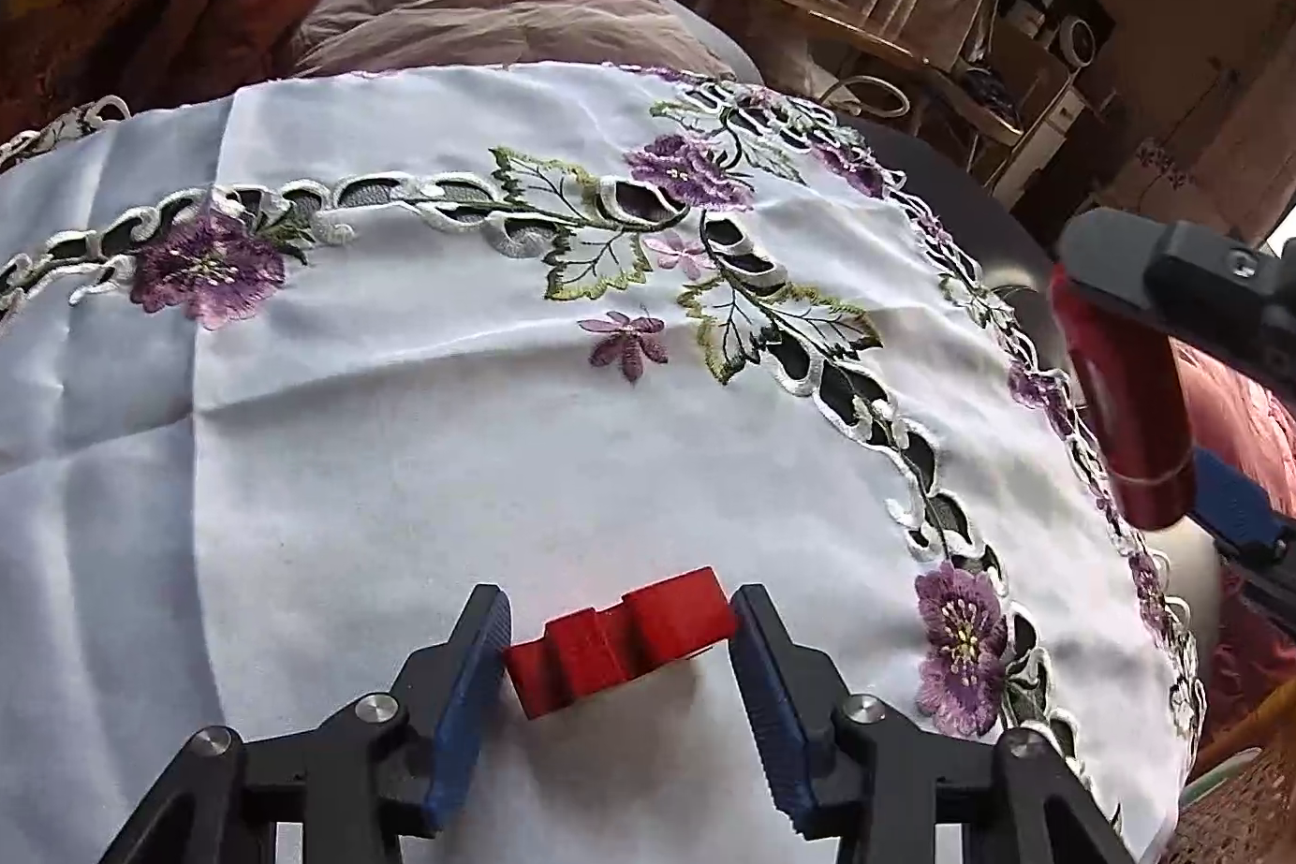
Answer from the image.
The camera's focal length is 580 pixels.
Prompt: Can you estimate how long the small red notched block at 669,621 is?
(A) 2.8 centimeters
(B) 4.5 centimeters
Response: (B) 4.5 centimeters

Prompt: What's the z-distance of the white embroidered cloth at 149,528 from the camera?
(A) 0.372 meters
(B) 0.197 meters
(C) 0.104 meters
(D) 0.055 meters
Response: (C) 0.104 meters

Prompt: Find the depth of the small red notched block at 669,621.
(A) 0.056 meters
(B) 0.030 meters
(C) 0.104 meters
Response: (C) 0.104 meters

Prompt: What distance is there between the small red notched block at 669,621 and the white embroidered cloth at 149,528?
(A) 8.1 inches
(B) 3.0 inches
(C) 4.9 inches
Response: (C) 4.9 inches

